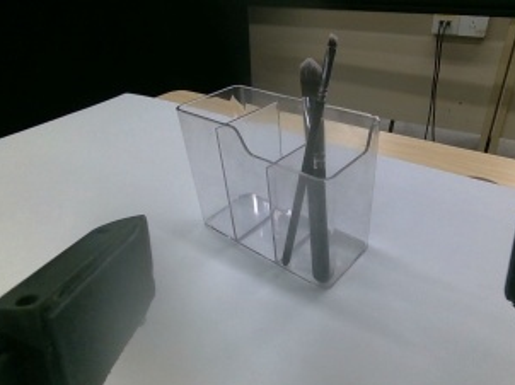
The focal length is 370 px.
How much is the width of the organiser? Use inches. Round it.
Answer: roughly 5 inches
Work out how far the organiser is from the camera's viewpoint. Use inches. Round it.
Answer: roughly 9 inches
